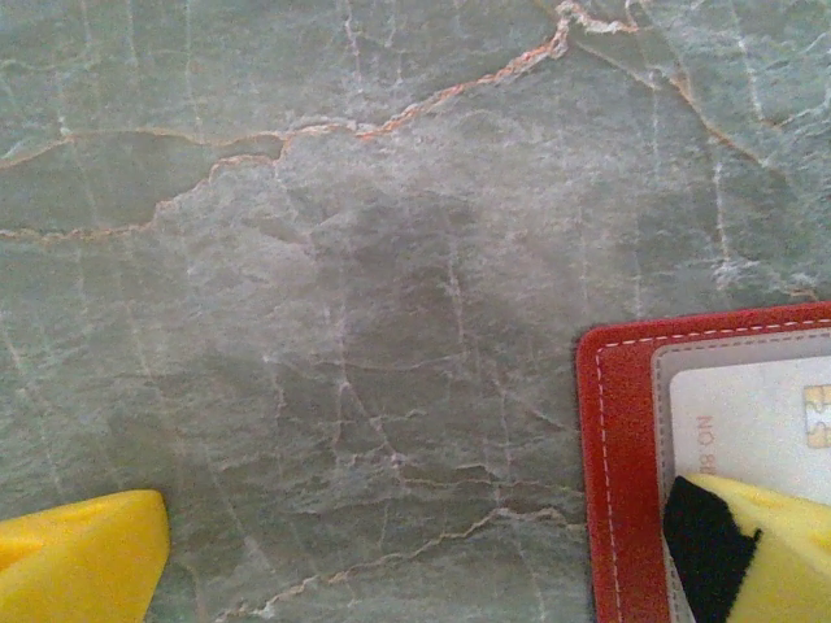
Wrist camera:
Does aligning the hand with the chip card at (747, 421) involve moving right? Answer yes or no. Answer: Yes
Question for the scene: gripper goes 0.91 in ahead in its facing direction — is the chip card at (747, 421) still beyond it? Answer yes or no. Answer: No
